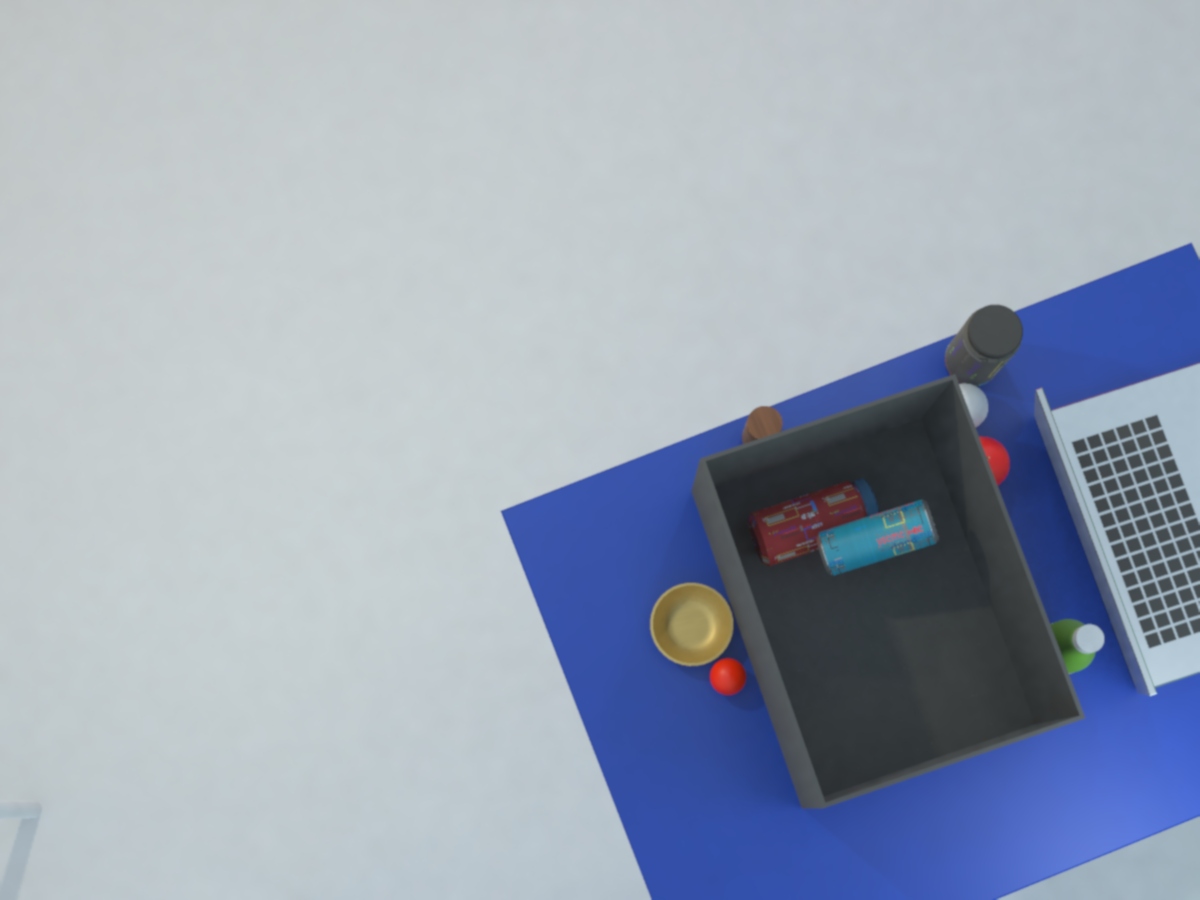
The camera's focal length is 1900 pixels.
Checking: how far is pixel x=1099, y=836 from the bowl at x=691, y=624? Tell me briefly.
Close to 0.54 m.
Work out how far the bowl at x=691, y=624 is from the camera's viewpoint. Tell me briefly.
About 2.28 m.
Is the jar at x=808, y=518 farther from the camera than pixel x=436, y=689, or is it the other way around? Tell me briefly.
Pixel x=436, y=689 is more distant.
Depth to the ball at x=728, y=676, please. Tell me briefly.
About 2.23 m from the camera.
Verify: pixel x=863, y=96 has smaller depth from the camera than pixel x=806, y=435. (yes/no)
no
Which one is closer to the lens, pixel x=1038, y=296 or pixel x=1099, y=836, in this image? Tell me briefly.
Pixel x=1099, y=836 is in front.
